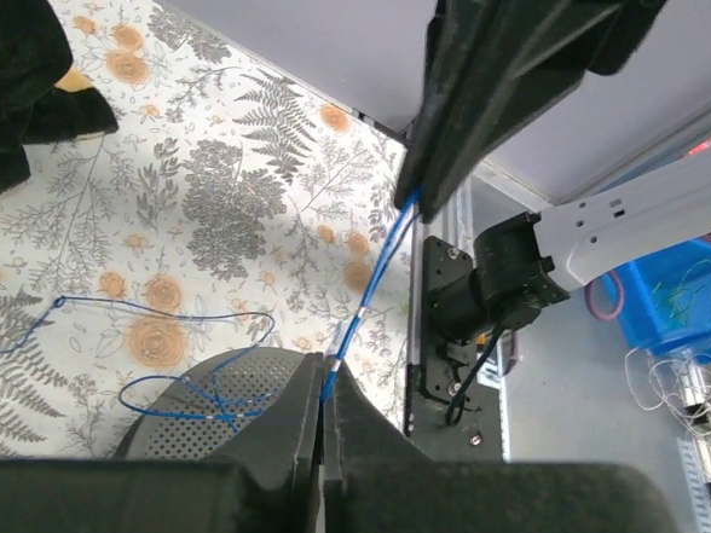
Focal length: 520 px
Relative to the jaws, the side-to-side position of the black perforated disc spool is 10 centimetres left.
